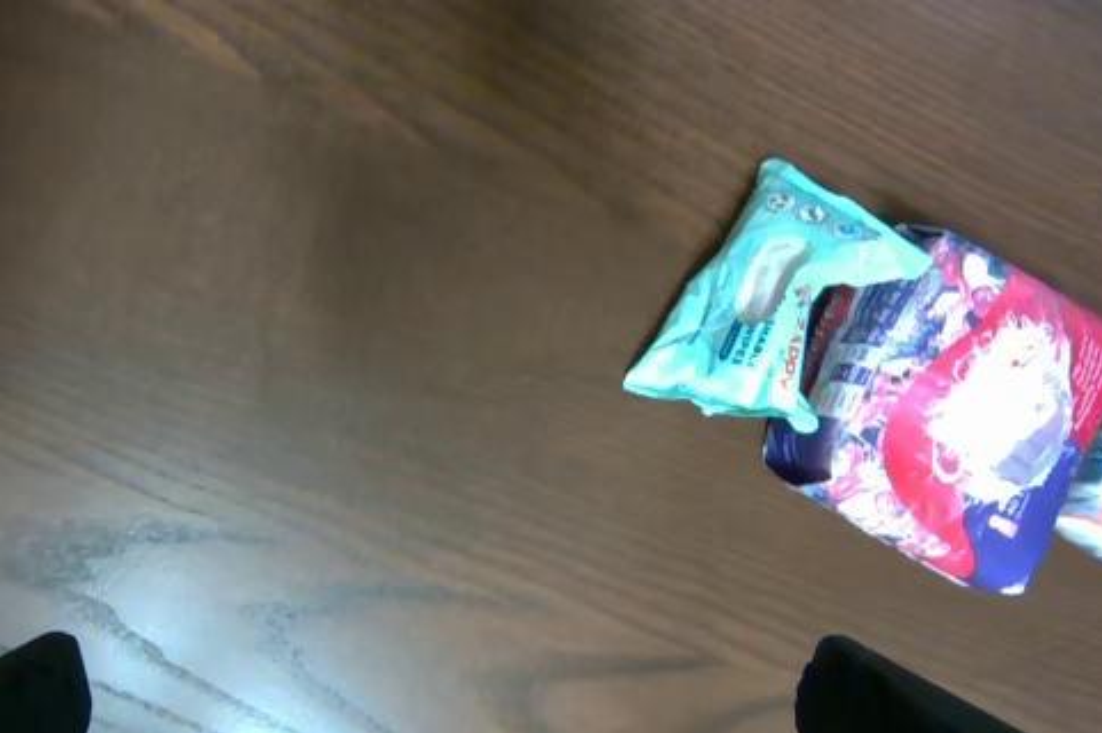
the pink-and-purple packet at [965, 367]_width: 13 centimeters
